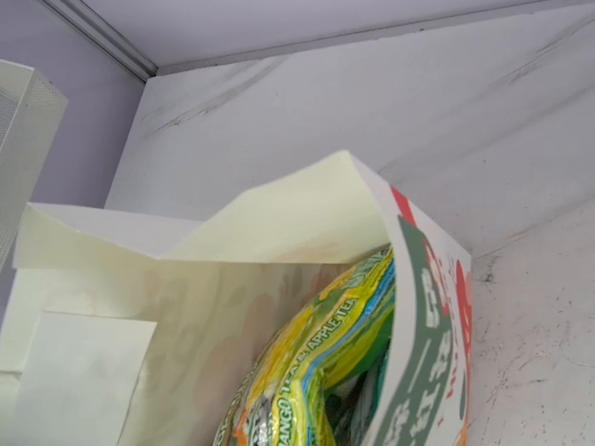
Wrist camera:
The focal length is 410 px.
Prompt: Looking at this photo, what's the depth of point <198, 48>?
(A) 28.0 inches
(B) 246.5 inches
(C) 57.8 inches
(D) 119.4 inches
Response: A

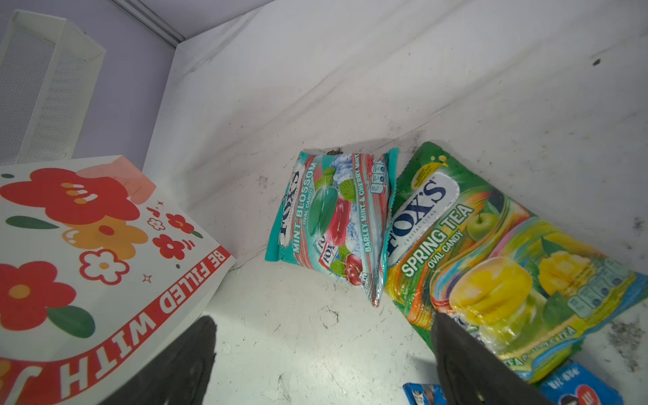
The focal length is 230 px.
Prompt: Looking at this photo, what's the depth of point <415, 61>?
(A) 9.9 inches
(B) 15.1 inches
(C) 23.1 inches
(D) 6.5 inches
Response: A

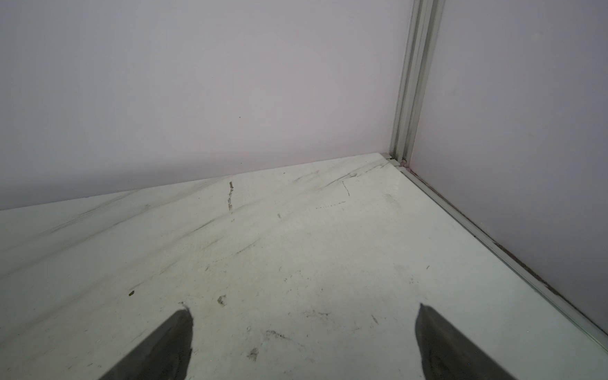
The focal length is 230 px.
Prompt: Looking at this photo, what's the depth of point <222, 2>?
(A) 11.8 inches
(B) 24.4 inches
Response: A

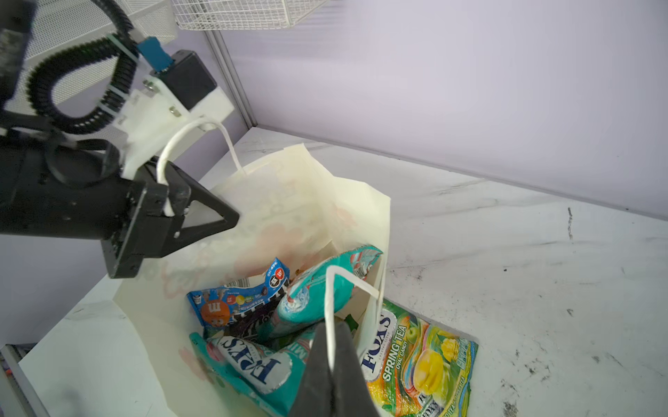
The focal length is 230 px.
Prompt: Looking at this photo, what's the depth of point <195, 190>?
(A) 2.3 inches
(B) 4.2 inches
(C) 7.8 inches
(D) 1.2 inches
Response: C

